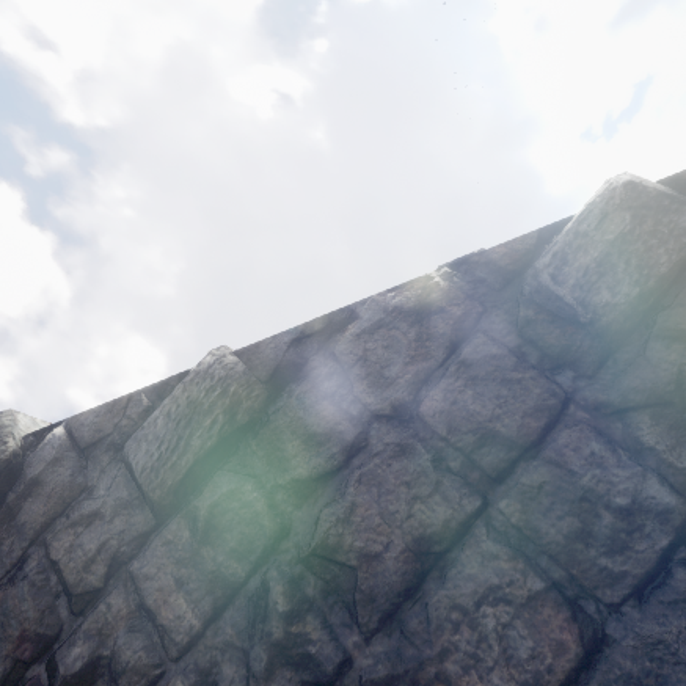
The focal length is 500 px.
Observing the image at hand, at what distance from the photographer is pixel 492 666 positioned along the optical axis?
1.49m

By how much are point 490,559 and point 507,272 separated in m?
1.07

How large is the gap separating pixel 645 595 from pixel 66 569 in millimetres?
2268

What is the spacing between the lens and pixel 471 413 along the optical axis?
182cm

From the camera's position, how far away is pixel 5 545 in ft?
8.37

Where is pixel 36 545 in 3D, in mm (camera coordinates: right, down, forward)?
(-1383, 919, 2465)

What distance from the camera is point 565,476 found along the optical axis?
1.60 m

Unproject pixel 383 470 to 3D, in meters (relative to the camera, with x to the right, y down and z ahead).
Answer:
(0.16, 0.47, 1.88)

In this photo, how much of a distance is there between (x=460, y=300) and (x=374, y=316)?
0.38m

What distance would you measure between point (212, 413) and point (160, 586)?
2.26 feet

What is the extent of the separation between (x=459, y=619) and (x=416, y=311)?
1.12 metres

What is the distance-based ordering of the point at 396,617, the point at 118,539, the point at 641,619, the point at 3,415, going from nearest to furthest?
the point at 641,619
the point at 396,617
the point at 118,539
the point at 3,415

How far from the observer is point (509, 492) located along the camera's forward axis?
166 centimetres

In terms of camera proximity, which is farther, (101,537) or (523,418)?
(101,537)

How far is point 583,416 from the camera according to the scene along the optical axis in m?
1.65

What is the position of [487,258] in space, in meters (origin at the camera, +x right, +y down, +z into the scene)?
(0.61, -0.36, 2.05)

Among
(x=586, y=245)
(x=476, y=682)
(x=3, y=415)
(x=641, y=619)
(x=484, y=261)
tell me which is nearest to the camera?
(x=641, y=619)

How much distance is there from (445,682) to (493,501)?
54 cm

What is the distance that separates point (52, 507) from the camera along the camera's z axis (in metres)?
2.52

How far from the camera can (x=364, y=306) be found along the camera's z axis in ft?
7.29

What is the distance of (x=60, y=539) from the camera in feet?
7.94

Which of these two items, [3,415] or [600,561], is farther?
[3,415]

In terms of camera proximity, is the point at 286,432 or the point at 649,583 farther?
the point at 286,432
